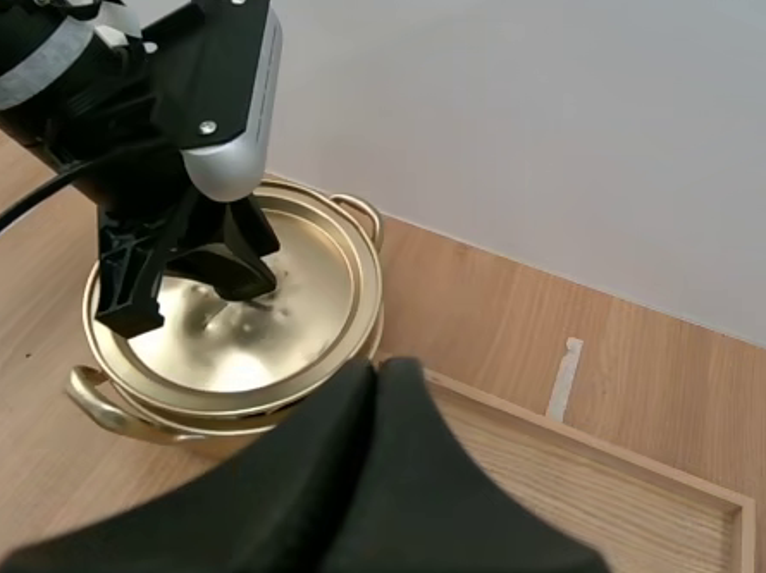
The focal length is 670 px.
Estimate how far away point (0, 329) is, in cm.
45.0
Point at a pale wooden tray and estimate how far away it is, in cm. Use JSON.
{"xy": [672, 532], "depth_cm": 40.0}
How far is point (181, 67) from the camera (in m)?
0.298
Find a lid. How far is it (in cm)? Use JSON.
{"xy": [221, 357], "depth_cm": 37.6}
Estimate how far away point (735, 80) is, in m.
0.403
